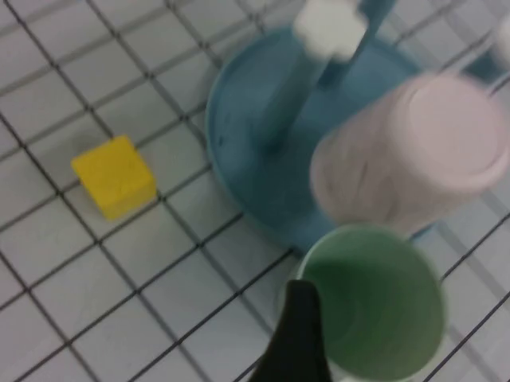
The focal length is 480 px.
<question>Would a 2cm slot accommodate the yellow cube widthwise?</question>
<answer>no</answer>
<question>Which would the camera see as farther away: the yellow cube or the stand?</question>
<answer>the stand</answer>
